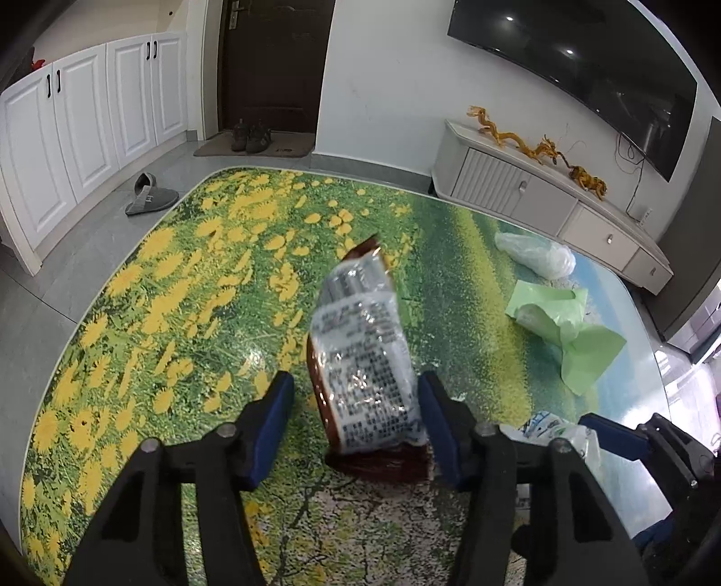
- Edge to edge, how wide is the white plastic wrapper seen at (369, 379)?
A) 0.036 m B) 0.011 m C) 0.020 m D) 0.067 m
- A
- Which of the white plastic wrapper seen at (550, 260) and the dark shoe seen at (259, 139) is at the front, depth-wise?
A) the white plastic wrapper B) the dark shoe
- A
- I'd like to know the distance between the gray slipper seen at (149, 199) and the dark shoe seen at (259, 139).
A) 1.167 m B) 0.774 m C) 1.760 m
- B
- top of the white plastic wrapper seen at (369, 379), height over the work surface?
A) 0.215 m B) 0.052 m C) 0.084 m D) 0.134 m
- B
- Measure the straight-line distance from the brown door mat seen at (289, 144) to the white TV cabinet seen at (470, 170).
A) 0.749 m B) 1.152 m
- B
